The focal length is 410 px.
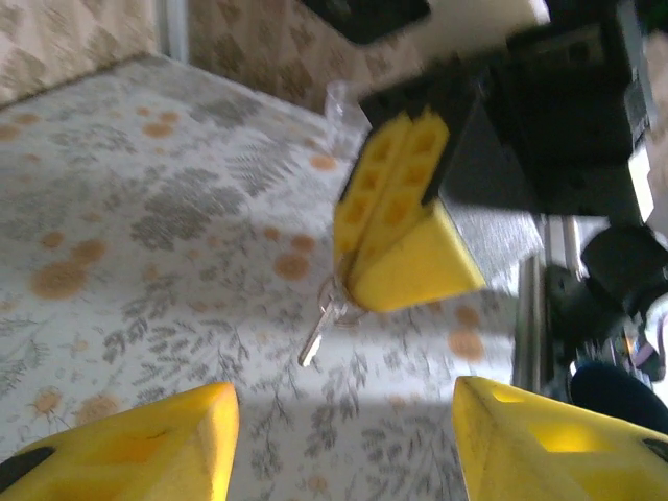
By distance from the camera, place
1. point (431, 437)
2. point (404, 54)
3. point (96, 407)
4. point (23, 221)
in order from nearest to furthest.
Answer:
point (96, 407) < point (431, 437) < point (23, 221) < point (404, 54)

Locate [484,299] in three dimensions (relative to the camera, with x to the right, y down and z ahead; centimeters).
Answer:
(17.3, 5.6, 47.6)

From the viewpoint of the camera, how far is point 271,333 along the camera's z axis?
38.3 cm

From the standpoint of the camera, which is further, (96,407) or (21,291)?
(21,291)

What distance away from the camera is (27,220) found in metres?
0.414

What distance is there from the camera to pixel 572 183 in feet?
0.454

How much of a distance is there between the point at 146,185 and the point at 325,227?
0.222 m

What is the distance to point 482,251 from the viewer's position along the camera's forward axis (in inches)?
4.90

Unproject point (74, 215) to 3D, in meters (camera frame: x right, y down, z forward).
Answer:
(-0.282, -0.038, 0.432)

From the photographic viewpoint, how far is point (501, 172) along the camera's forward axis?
0.420 feet

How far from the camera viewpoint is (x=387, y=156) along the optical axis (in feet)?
0.459

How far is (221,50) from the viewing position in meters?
0.767

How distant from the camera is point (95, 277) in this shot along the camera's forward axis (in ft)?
1.260

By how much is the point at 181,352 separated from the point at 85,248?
15.7cm

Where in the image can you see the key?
[318,332]

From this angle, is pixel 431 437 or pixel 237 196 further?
pixel 237 196

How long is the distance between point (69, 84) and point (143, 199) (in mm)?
300

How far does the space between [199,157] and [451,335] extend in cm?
39.6
